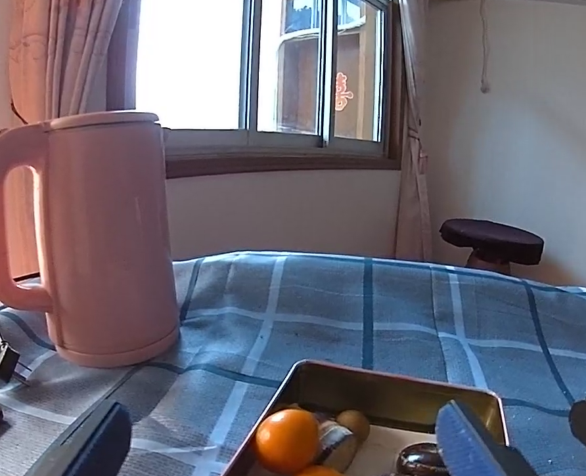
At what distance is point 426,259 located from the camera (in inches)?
96.86

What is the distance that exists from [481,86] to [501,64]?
21.8 cm

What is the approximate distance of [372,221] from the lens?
89.11 inches

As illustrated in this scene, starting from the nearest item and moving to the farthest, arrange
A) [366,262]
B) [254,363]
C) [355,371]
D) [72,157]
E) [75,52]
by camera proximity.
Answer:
[355,371] → [72,157] → [254,363] → [366,262] → [75,52]

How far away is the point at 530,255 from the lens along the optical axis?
1.85 meters

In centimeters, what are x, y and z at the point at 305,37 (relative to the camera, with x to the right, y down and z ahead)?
(6.2, -96.0, 174.7)

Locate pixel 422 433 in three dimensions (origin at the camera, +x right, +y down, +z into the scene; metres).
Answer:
(0.096, 0.140, 0.256)

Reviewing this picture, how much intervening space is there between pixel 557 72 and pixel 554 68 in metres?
0.03

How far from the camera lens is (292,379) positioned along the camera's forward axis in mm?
260

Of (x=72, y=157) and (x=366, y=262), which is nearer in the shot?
(x=72, y=157)

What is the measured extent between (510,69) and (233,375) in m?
2.62

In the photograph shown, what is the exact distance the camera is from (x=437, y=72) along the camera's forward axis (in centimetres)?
244.2

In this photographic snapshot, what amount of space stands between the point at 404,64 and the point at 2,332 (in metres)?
2.45

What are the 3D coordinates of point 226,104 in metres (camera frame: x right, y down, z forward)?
(-0.246, -0.515, 1.466)

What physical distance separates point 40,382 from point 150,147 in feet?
0.77

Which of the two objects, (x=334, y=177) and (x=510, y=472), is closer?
(x=510, y=472)

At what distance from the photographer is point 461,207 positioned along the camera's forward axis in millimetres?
2501

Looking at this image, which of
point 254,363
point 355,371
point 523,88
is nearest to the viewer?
point 355,371

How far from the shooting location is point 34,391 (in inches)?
10.72

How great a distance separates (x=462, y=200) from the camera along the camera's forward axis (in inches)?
98.05

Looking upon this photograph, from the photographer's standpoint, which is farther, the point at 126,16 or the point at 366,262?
the point at 126,16

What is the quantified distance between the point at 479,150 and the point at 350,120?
2.959 feet

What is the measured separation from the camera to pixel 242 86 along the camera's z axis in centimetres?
147.9
